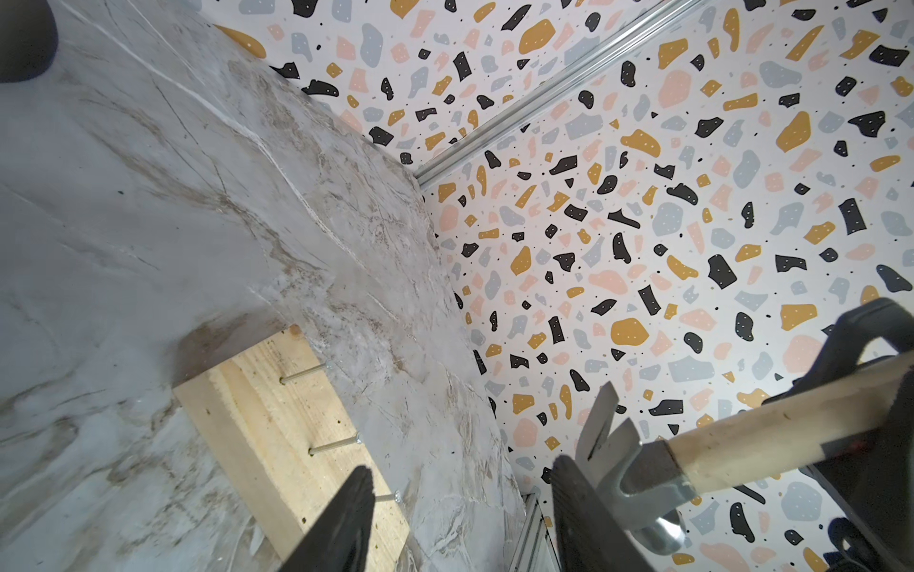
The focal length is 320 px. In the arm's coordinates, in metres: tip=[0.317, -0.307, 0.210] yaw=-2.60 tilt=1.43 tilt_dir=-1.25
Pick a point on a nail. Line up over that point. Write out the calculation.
Nail: at (304, 372)
Going straight down, the gripper lands at: (134, 564)
Error right in the picture ≈ 0.014 m
Error up in the picture ≈ 0.093 m
Picture right, in the arm's axes = (cos(yaw), sin(yaw)) = (cos(-2.60), sin(-2.60)) = (-0.857, -0.516)
Picture up, in the arm's axes = (-sin(yaw), cos(yaw)) = (0.516, -0.857)
Move = error right × picture right + error up × picture up = 0.014 × (-0.857, -0.516) + 0.093 × (0.516, -0.857) = (0.036, -0.087) m
Target = tip + move = (0.317, -0.307) + (0.036, -0.087) = (0.353, -0.394) m
Length of the move = √(0.036² + (-0.087)²) = 0.094 m
Lined up to begin with (within 0.02 m)? 0.094 ≥ 0.02, so no
